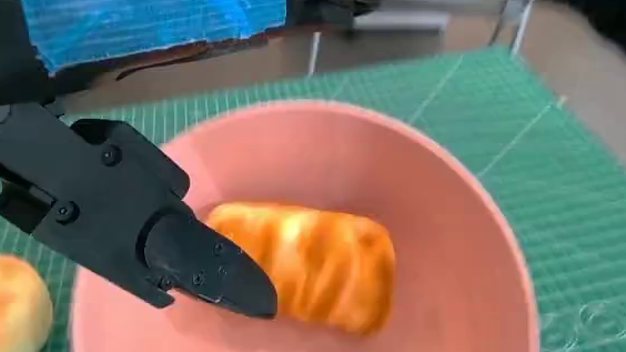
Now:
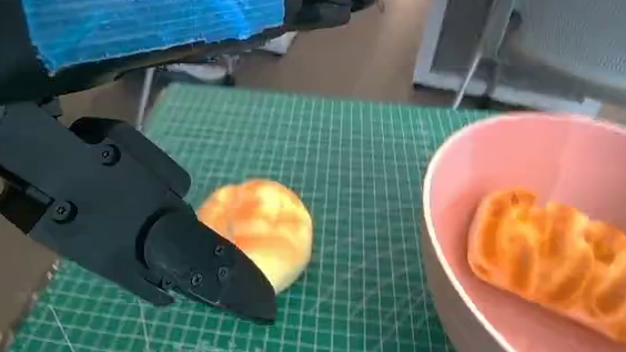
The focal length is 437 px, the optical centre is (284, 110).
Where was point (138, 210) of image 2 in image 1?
on the gripper
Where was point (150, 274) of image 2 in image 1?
on the gripper
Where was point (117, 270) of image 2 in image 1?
on the gripper
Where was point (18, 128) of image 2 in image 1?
on the gripper
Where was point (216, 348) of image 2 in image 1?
out of view
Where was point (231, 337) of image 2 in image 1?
out of view
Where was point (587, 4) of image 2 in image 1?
out of view
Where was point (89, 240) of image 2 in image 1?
on the gripper
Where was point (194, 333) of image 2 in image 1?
out of view
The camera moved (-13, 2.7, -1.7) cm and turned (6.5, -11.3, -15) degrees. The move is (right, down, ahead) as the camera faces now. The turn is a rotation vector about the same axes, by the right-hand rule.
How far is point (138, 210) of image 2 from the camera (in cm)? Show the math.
Match in image 1: it moves with the camera, so can't triangulate
Depth by eye ~ 8.6 cm
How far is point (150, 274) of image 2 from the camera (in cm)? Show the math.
Match in image 1: it moves with the camera, so can't triangulate
Depth by eye ~ 8.8 cm
